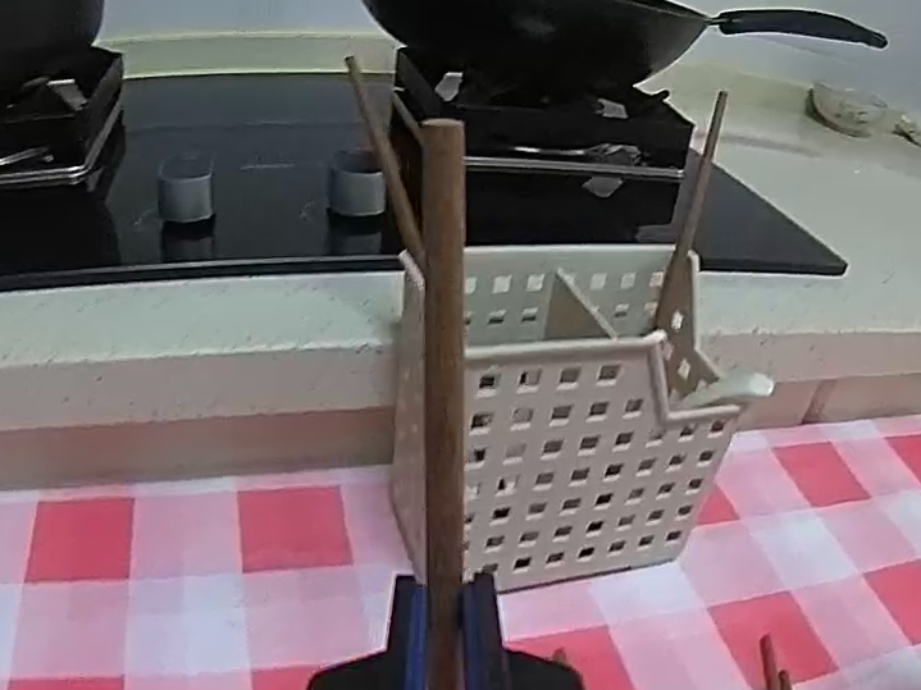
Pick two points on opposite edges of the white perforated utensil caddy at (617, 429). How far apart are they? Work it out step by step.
True size ~ 16.0 cm
Edge pixels: (615, 247), (619, 569)
Size in the image = sqrt((619 - 615)**2 + (569 - 247)**2) = 322 px
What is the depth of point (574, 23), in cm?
47.9
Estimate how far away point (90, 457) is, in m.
0.391
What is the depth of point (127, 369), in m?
0.344
